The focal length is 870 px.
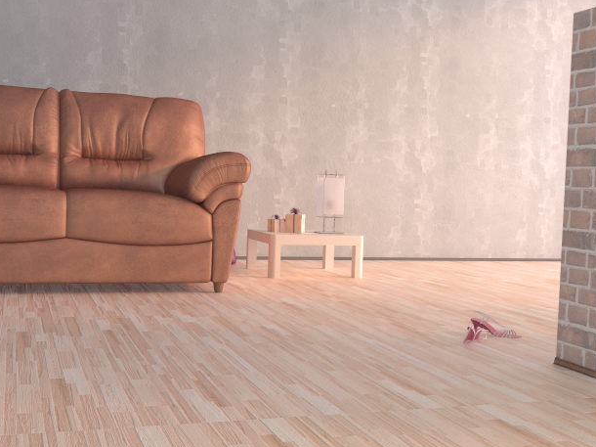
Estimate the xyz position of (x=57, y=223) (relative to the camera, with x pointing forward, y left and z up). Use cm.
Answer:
(378, 103, 0)

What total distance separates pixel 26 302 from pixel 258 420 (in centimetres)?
194

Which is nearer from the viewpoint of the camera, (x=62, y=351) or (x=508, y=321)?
(x=62, y=351)

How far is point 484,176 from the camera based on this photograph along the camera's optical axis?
6377 millimetres

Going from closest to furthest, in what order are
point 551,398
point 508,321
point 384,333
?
point 551,398 → point 384,333 → point 508,321

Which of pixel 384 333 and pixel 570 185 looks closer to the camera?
pixel 570 185

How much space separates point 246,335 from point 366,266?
2774 mm

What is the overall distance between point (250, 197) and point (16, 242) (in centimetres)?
228

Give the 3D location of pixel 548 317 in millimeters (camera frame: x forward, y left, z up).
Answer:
(3572, -1050, -393)

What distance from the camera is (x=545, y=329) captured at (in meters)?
3.26

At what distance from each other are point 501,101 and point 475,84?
0.25m

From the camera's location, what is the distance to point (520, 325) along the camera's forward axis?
131 inches

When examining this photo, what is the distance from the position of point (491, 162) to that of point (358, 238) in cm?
195

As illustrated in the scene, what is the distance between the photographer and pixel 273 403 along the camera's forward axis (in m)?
2.04

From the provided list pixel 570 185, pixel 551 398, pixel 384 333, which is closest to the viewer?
pixel 551 398

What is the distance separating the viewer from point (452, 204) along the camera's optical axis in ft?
20.7

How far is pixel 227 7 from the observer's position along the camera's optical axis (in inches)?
225

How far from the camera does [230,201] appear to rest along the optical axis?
13.2 feet

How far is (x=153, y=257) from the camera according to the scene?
3.92 m

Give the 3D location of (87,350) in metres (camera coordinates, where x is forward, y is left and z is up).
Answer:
(2.60, 0.62, -0.38)

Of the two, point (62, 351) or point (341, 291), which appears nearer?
point (62, 351)

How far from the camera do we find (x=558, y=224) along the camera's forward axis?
21.7 ft

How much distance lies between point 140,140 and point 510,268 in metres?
2.70
